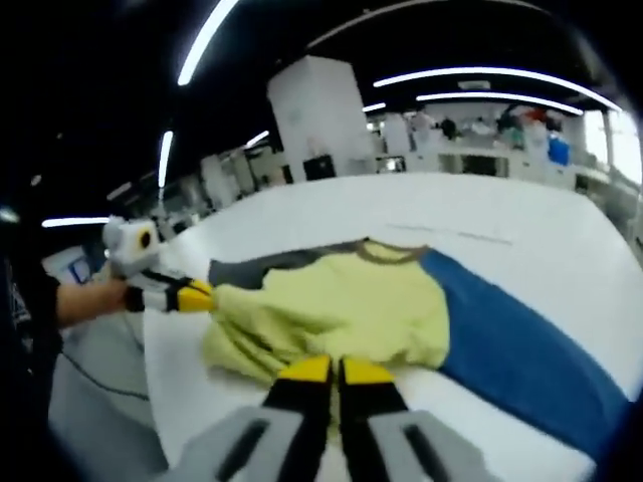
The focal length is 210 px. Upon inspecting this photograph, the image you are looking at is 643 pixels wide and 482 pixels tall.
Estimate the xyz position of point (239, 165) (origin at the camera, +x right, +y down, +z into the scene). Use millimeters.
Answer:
(-2603, -2733, 5130)

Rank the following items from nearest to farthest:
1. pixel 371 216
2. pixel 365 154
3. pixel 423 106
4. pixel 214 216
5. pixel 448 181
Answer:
pixel 371 216, pixel 448 181, pixel 214 216, pixel 365 154, pixel 423 106

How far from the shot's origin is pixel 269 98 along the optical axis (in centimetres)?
258.4

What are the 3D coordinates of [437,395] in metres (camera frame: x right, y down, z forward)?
(0.093, 0.118, 0.142)

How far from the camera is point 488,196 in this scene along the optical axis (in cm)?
49.4

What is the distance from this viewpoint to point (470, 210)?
0.44 m

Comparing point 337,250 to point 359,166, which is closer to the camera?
point 337,250

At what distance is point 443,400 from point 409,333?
0.08 metres

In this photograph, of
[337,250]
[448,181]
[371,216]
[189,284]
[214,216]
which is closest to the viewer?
[189,284]

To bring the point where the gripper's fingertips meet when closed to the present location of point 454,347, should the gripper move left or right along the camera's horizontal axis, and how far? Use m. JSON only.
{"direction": "right", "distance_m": 0.111}

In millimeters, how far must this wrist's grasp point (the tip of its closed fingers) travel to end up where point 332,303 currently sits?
154

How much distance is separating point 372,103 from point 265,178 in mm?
3553

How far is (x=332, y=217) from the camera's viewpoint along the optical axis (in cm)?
61.0

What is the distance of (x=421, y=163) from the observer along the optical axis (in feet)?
6.51

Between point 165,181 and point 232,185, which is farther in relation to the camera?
point 232,185

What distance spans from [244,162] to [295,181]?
10.278 feet

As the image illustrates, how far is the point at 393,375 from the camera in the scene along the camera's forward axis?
0.567ft

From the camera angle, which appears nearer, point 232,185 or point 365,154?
point 365,154

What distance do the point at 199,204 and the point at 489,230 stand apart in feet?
19.50

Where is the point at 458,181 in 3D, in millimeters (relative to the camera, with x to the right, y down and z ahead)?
(504, -319, 685)

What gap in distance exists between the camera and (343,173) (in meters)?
2.75

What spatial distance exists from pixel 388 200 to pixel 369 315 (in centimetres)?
48.6

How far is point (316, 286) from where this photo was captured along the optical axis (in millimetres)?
323

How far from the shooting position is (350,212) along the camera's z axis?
60.9 centimetres

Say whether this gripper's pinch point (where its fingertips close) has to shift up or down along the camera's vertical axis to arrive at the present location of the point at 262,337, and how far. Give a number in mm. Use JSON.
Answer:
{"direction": "down", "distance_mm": 22}

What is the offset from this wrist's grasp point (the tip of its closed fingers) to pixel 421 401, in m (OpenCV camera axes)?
(0.067, 0.066, 0.015)

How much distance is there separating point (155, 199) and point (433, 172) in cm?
586.6
